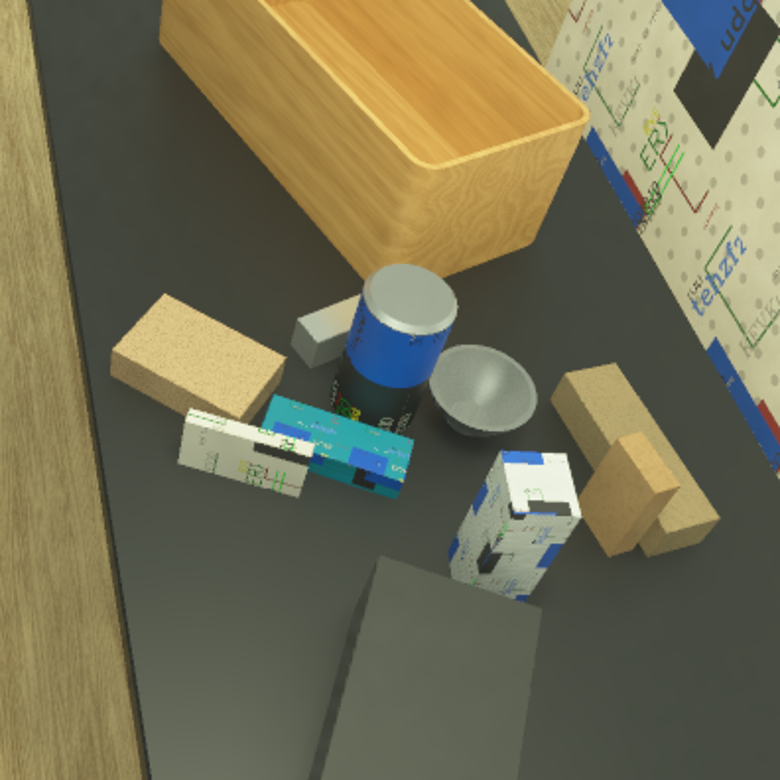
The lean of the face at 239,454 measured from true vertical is 0°.
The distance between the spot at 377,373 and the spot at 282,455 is 0.09 metres.
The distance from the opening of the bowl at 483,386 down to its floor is 0.04 metres.
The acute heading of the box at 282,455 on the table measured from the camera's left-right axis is 9°.
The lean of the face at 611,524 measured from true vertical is 0°.
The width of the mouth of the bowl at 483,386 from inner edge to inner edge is 0.07 metres.
